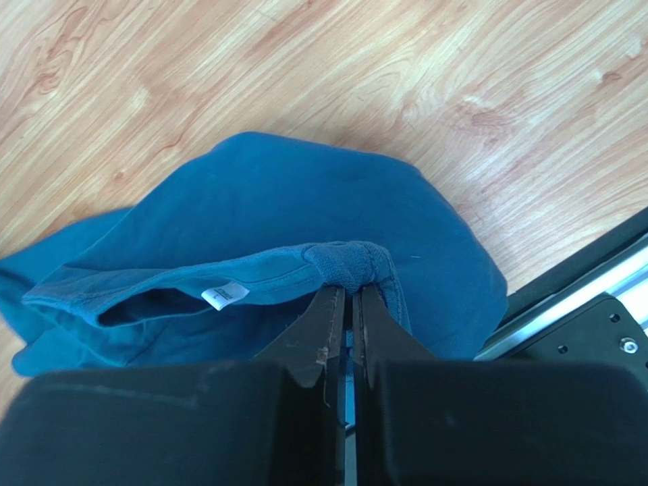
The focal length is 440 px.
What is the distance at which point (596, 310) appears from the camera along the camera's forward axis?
0.285 meters

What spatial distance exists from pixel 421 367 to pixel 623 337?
1.057 feet

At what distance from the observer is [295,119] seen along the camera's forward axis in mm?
328

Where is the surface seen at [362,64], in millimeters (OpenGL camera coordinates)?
(28, 128, -309)

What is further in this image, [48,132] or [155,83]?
[48,132]

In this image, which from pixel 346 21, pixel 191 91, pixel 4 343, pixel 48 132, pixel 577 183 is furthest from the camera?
pixel 4 343

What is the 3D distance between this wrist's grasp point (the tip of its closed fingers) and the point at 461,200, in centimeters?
18.6

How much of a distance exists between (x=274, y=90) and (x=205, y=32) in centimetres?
7.0

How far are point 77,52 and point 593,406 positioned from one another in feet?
1.426

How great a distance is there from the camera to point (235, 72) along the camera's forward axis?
0.334 m

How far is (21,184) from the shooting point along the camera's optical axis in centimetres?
40.1

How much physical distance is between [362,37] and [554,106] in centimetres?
14.0

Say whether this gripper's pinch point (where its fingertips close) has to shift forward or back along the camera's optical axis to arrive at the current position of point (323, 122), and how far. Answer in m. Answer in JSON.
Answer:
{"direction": "forward", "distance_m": 0.173}

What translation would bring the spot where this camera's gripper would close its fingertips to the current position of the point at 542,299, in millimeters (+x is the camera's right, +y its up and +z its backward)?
(148, -24, -154)

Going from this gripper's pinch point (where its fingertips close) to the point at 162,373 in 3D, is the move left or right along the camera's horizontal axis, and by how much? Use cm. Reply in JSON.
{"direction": "left", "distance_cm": 2.2}

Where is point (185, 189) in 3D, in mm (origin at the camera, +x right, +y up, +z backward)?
(-101, 40, -329)

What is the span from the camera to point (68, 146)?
382mm

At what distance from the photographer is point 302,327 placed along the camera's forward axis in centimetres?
10.3

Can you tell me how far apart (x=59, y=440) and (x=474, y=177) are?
0.992ft

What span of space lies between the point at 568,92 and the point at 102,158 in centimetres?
36.2

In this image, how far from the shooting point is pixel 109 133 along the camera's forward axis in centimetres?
37.0

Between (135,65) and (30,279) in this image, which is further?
(30,279)

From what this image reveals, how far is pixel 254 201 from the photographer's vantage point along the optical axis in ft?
1.041

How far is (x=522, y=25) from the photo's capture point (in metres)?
0.278

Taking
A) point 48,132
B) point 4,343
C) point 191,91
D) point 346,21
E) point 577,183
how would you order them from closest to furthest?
point 577,183 < point 346,21 < point 191,91 < point 48,132 < point 4,343

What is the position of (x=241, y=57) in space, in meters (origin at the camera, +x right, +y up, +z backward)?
(-0.061, 0.140, -0.331)

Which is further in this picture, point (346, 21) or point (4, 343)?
point (4, 343)
